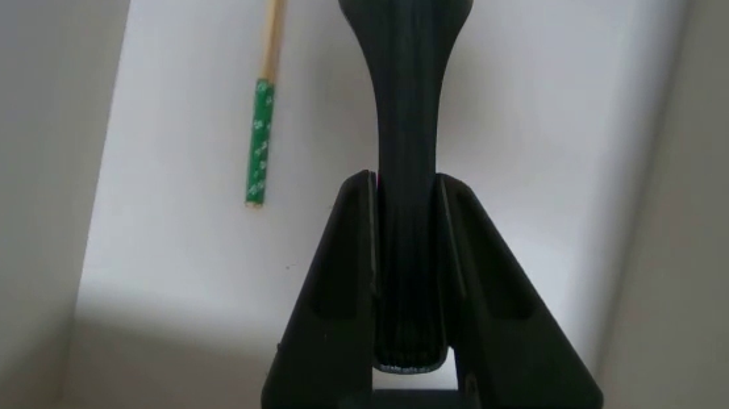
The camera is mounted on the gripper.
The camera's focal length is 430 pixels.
Tell me the distance from the camera to pixel <76, 191>. (in inches)
=> 10.1 in
please estimate depth for pixel <473, 113>
(in inches)
=> 10.7 in
Need to know if pixel <180, 40> is further from the camera than pixel <132, 408>. True or false?
=> False
What's the camera depth reading for pixel <255, 250>? (in inches)
=> 11.4 in
